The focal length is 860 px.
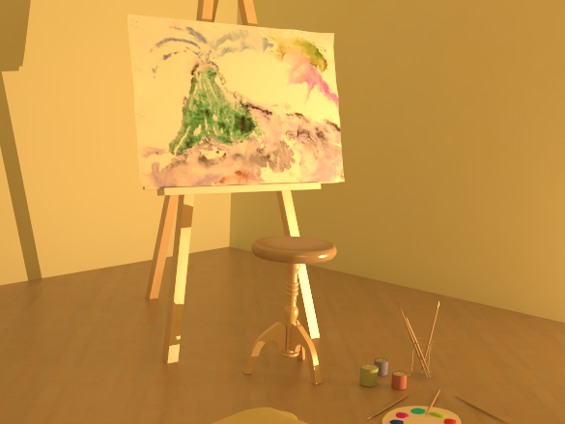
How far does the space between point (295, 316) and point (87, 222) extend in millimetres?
2099

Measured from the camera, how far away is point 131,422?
9.98 feet

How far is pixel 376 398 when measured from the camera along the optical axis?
3.34 m

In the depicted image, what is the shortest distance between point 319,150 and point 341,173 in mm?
166

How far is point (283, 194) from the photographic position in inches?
158

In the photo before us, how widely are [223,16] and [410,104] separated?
1.54 metres

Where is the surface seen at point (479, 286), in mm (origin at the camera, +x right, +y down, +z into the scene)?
(1129, 426, 4836)

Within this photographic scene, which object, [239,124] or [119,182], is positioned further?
[119,182]

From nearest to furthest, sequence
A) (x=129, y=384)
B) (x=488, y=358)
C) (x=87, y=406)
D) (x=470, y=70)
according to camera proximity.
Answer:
(x=87, y=406), (x=129, y=384), (x=488, y=358), (x=470, y=70)

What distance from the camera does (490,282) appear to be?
4.79 m

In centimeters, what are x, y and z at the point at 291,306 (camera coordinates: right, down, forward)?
(4, 39, 354)

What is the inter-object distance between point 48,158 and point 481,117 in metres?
2.45

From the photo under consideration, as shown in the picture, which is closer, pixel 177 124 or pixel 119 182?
pixel 177 124

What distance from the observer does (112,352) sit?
3.79m

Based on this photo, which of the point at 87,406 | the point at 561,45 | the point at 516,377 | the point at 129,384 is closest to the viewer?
the point at 87,406

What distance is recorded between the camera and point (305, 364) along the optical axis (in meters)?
3.70

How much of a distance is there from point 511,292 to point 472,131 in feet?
3.04

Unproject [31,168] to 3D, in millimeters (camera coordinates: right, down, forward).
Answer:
(-1390, -241, 4886)

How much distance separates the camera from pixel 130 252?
550 centimetres

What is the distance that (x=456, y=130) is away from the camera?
4.85 metres

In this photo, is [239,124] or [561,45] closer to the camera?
[239,124]

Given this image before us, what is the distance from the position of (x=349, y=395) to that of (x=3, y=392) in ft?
4.29

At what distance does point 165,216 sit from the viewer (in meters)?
4.46
